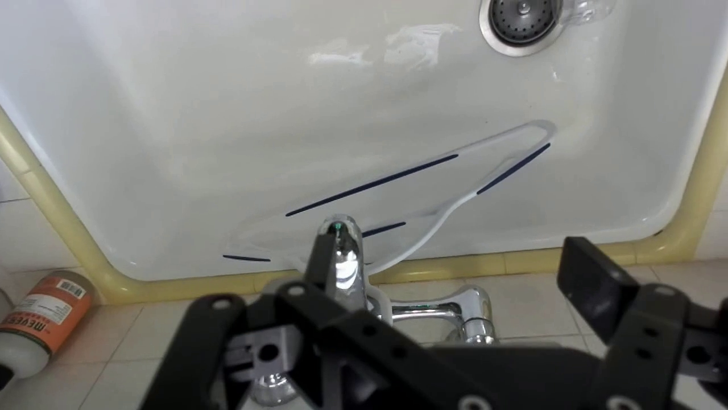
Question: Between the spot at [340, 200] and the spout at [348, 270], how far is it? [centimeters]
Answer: 39.4 centimeters

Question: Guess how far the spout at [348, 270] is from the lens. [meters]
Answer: 0.258 meters

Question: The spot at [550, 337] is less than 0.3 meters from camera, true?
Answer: no

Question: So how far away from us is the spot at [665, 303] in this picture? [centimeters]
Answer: 11.1 centimeters

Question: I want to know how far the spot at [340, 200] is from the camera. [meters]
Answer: 0.648 meters

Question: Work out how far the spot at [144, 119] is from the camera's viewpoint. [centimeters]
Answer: 60.9 centimeters

